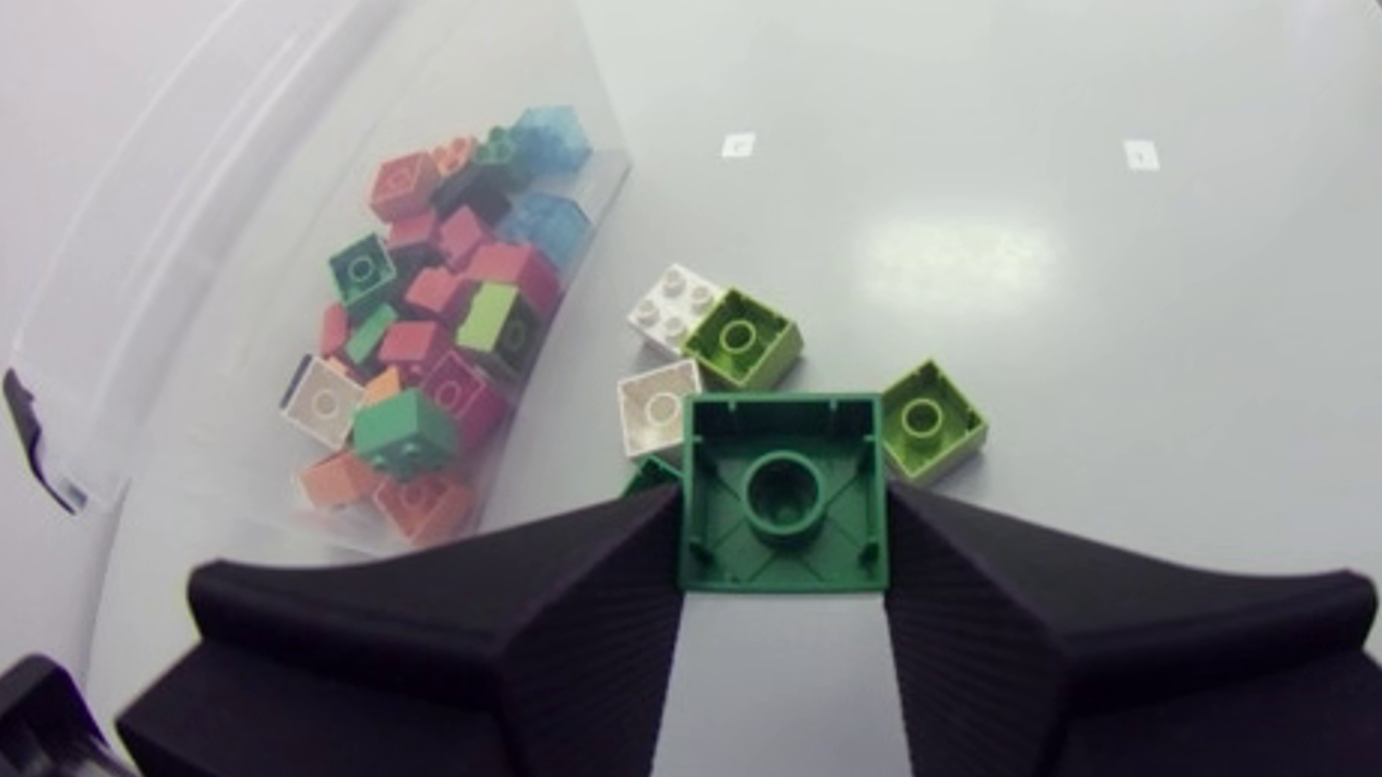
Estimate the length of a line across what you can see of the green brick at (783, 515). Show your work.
Real size ~ 3.2 cm
Opposite edges: (783, 397), (783, 592)
Apparent size = 592 - 397 = 195 px
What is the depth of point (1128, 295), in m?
0.243
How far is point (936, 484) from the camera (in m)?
0.224
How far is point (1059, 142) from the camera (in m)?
0.289
